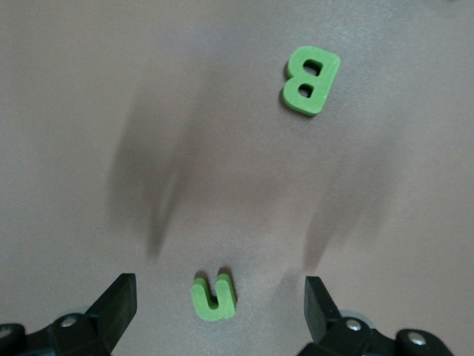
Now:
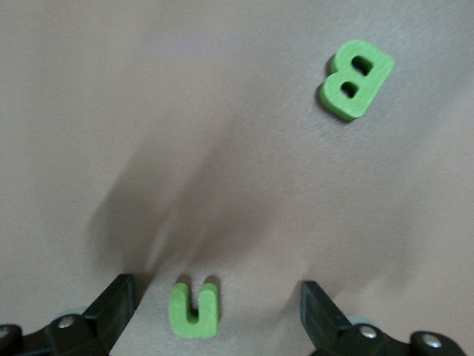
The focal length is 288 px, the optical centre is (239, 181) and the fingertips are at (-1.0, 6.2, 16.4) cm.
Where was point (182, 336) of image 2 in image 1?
[208, 320]
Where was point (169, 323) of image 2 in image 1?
[196, 312]
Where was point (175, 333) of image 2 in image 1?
[202, 319]
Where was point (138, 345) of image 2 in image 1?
[175, 333]
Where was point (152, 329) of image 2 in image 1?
[184, 319]
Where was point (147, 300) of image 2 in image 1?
[174, 296]
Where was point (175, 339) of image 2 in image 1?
[203, 323]
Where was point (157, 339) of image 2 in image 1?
[189, 326]
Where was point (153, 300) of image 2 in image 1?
[179, 295]
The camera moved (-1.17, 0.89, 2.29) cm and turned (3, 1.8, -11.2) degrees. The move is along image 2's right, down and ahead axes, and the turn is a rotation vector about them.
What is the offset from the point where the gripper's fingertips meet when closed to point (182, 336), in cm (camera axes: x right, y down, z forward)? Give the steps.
Same point in image 1: (208, 320)
Lens distortion: small
With the camera's turn undone = (208, 320) rotated by (-3, -1.8, 11.2) degrees = (169, 330)
Disparity in x = 169 - 182 = -13 px
Pixels from centre = 169 - 239 = -70 px
Depth = (focal length * move right - pixels from centre * move ahead) / disparity = (288 * (-1.17) - (-70) * 2.29) / (-13) = (-336.96 - (-160.3)) / (-13) = -176.66 / (-13) = 13.6 cm
Right of the camera = (x - centre x) * depth / focal length = (182 - 239) * 13.6 / 288 = -2.7 cm
Down from the camera = (y - centre y) * depth / focal length = (336 - 181) * 13.6 / 288 = 7.3 cm
From the fingertips = (right, down, depth) - fingertips = (-2.7, 7.3, 13.6) - (-1.0, 6.2, 16.4) = (-1.7, 1.1, -2.8) cm
Between the fingers? maybe
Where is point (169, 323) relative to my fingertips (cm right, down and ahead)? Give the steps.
Same point in image 1: (196, 312)
Lens distortion: small
With the camera's turn undone = (196, 312) rotated by (-3, -1.8, 11.2) degrees = (159, 319)
Disparity in x = 159 - 169 = -10 px
Pixels from centre = 159 - 239 = -80 px
Depth = (focal length * move right - pixels from centre * move ahead) / disparity = (288 * (-1.17) - (-80) * 2.29) / (-10) = (-336.96 - (-183.2)) / (-10) = -153.76 / (-10) = 15.4 cm
Right of the camera = (x - centre x) * depth / focal length = (169 - 239) * 15.4 / 288 = -3.7 cm
Down from the camera = (y - centre y) * depth / focal length = (323 - 181) * 15.4 / 288 = 7.6 cm
From the fingertips = (right, down, depth) - fingertips = (-3.7, 7.6, 15.4) - (-1.0, 6.2, 16.4) = (-2.7, 1.4, -1.0) cm
Between the fingers? maybe
